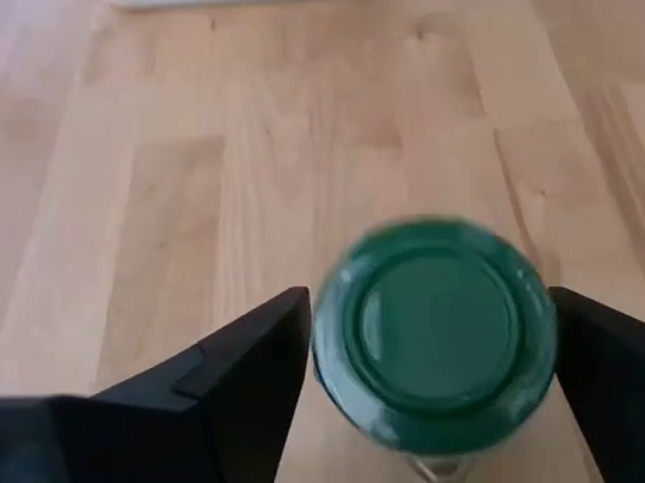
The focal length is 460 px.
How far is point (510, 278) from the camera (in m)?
0.085
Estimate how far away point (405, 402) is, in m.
0.078
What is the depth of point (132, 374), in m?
0.185
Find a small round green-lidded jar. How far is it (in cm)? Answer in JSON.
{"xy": [434, 341], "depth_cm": 8.2}
